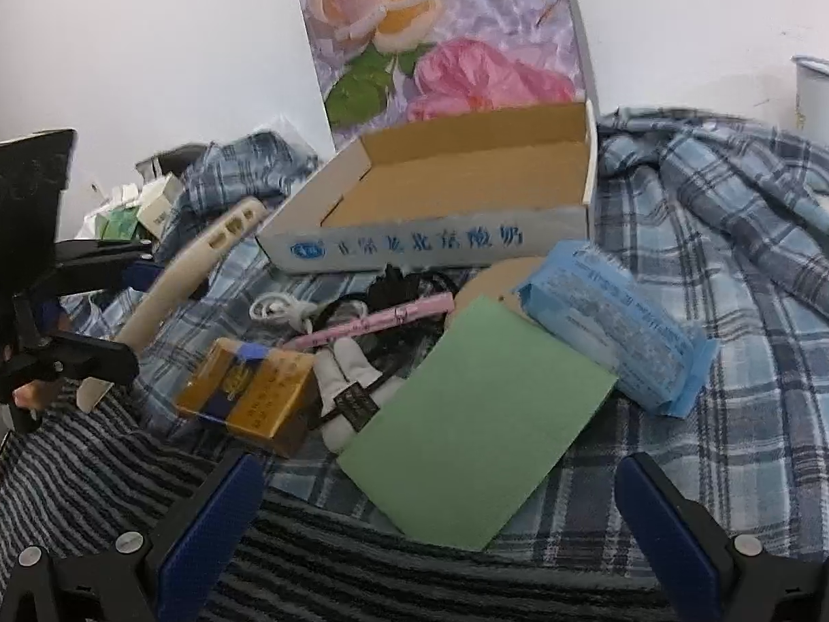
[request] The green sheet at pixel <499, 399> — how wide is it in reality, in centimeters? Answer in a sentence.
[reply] In reality, the green sheet at pixel <499, 399> is 6.3 cm wide.
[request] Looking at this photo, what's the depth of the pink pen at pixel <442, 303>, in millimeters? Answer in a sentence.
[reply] From where the picture was taken, the pink pen at pixel <442, 303> is about 203 mm away.
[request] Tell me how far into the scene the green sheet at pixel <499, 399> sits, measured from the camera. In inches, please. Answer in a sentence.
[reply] The green sheet at pixel <499, 399> is at a depth of 6.1 in.
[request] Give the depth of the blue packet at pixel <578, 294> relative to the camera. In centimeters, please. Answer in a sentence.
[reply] Relative to the camera, the blue packet at pixel <578, 294> sits at a depth of 15.2 cm.
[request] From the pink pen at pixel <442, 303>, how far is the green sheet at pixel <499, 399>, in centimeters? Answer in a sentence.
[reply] The straight-line distance between the pink pen at pixel <442, 303> and the green sheet at pixel <499, 399> is 6.5 cm.
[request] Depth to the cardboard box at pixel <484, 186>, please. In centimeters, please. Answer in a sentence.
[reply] Looking through the camera, the cardboard box at pixel <484, 186> is about 31.4 cm away.
